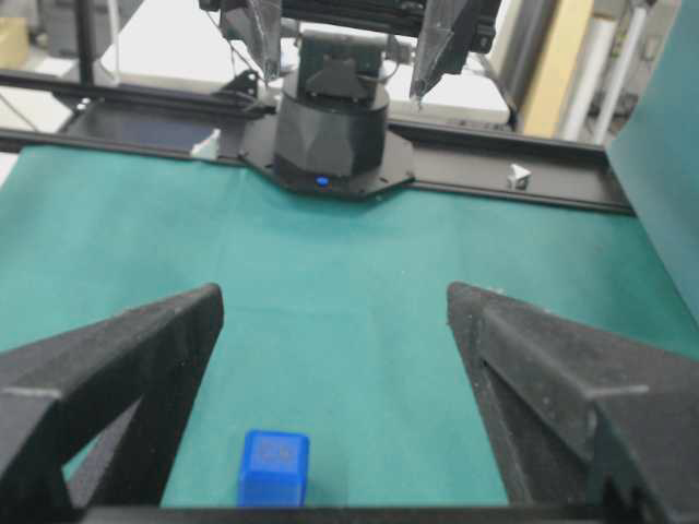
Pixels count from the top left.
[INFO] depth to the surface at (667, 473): 7.8 cm
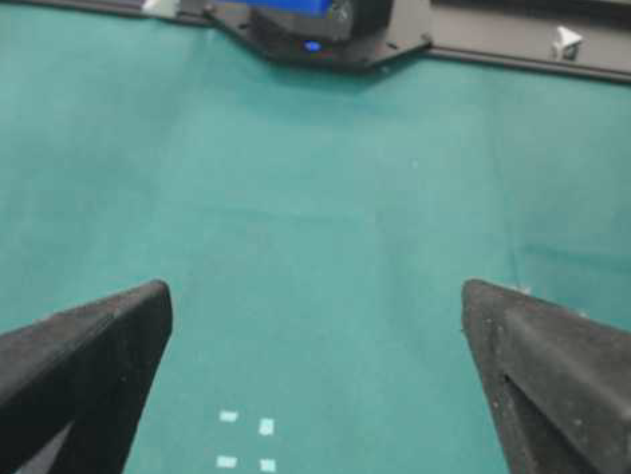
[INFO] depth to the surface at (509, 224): 59.0 cm
